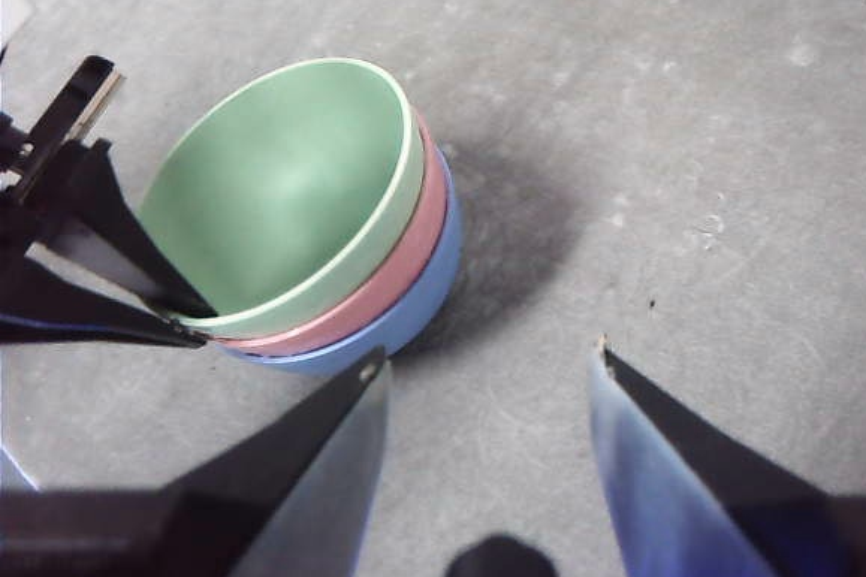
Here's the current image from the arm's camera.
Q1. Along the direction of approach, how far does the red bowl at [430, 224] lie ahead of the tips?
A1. 170mm in the pointing direction.

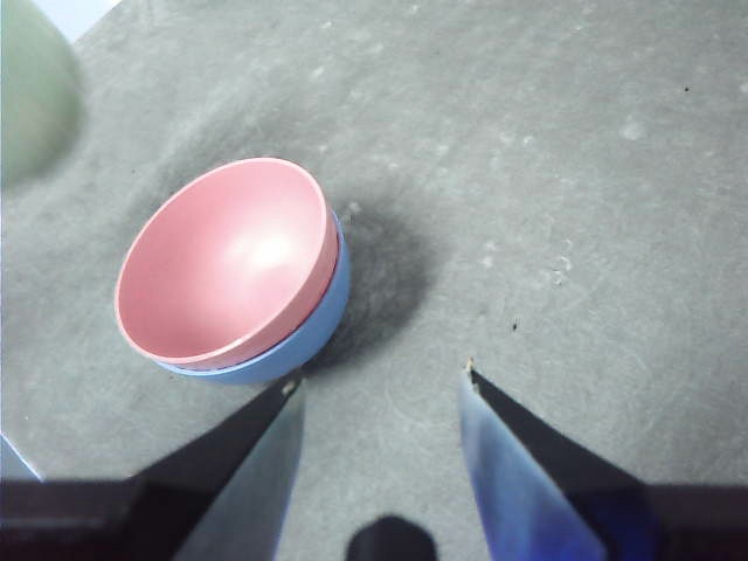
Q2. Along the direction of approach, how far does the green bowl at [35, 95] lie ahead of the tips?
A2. 248mm in the pointing direction.

